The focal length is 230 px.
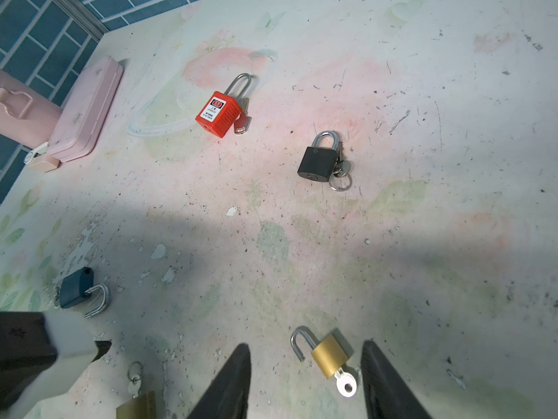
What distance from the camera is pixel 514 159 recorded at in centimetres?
16.2

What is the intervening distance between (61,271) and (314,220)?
36.9 cm

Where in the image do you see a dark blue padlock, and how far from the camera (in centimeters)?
[77, 288], 30.3 centimeters

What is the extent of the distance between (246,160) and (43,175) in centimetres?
45.9

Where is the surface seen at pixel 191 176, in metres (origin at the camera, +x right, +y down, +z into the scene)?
(-0.108, -0.037, 0.312)

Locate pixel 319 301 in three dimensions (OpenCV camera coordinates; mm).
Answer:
(34, 70, 187)

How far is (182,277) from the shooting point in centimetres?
25.8

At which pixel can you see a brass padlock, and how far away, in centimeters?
[329, 358], 16.0 centimeters

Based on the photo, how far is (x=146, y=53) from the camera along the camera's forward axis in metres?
0.51

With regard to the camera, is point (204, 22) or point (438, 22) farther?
point (204, 22)

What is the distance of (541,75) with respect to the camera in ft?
0.57

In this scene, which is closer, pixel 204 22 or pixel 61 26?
pixel 204 22

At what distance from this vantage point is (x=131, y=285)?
0.29 meters

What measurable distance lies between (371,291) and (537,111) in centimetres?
18.5

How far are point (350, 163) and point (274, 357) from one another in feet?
0.56

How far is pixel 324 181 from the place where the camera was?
0.737 feet

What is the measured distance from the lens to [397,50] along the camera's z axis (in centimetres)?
24.6

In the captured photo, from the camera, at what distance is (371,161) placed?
21.2 cm

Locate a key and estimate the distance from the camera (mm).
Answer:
(345, 387), 157 mm

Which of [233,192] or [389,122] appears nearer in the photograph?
[389,122]
